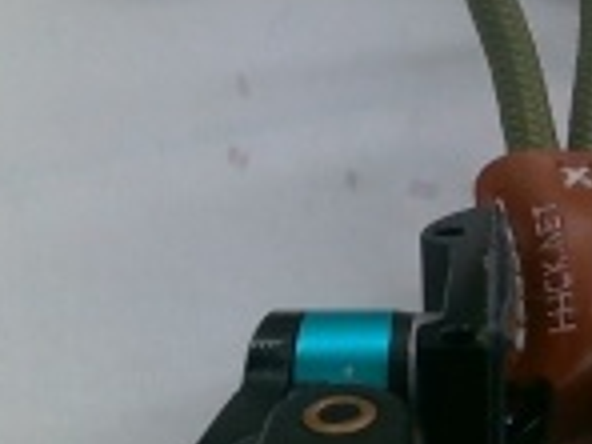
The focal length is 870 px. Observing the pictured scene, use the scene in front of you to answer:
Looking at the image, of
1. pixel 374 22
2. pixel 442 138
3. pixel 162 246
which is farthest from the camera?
pixel 374 22

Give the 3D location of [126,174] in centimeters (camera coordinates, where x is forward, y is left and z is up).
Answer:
(16.7, 2.9, 0.8)

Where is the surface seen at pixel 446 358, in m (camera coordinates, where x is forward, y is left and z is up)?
(0.078, -0.014, -0.012)

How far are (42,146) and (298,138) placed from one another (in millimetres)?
46

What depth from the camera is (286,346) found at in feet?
0.288

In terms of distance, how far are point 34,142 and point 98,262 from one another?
0.104 feet

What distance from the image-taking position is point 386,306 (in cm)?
14.8

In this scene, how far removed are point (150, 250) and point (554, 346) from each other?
0.082 meters

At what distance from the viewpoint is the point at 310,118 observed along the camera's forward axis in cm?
17.9

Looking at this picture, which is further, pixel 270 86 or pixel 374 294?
pixel 270 86

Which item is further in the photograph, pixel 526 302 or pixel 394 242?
pixel 394 242

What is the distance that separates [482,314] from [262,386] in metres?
0.023

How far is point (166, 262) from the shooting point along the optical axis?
6.04 inches

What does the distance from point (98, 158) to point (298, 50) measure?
5.0 cm

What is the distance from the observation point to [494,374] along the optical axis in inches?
3.04

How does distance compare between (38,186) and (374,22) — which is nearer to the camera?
(38,186)

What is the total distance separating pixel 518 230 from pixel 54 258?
0.083 metres

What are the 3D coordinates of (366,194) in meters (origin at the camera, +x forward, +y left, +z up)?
(0.165, -0.014, 0.005)

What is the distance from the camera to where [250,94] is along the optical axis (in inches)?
7.21

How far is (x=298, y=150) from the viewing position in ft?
0.567

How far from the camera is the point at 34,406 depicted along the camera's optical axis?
0.135m

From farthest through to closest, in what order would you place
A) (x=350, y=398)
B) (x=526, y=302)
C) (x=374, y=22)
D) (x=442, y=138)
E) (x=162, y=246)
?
(x=374, y=22), (x=442, y=138), (x=162, y=246), (x=526, y=302), (x=350, y=398)

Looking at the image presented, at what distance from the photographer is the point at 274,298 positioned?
14.8 centimetres
